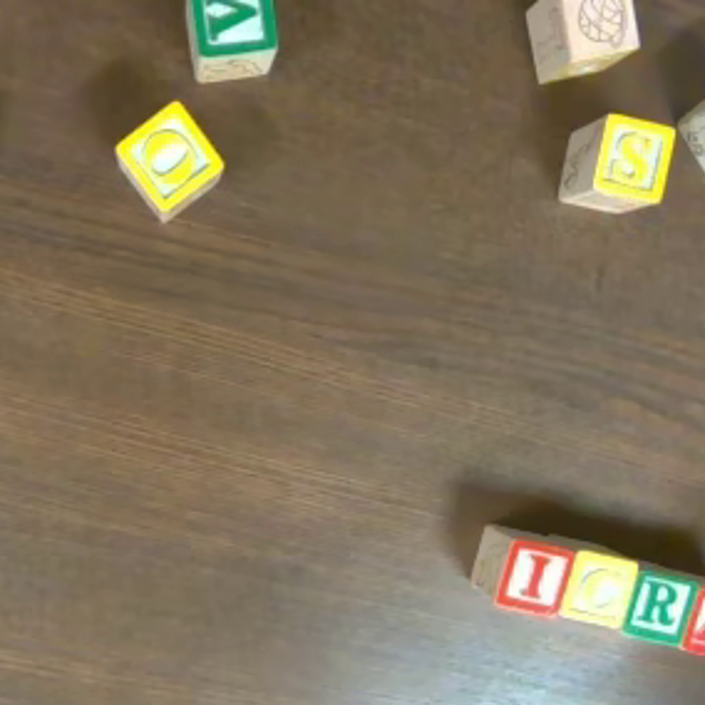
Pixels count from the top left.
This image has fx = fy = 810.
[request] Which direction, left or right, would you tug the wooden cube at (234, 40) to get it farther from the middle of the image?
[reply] left
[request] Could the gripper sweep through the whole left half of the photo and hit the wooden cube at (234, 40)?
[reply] yes
